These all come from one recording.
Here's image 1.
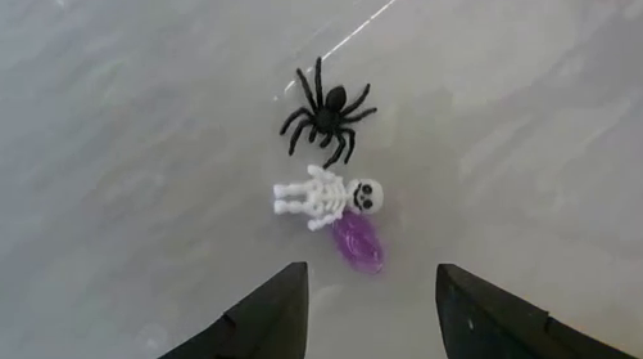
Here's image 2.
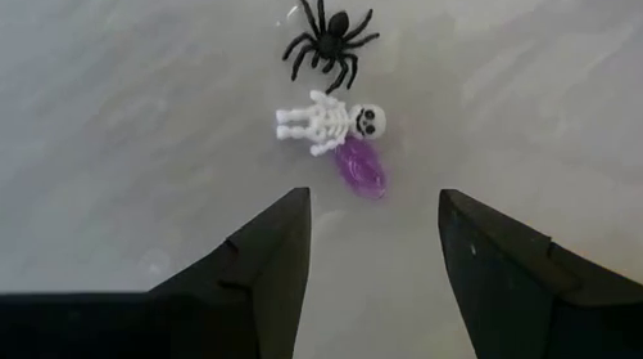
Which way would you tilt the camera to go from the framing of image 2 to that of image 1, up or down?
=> up
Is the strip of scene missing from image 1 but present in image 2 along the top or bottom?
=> bottom
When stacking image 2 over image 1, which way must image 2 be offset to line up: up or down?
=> down
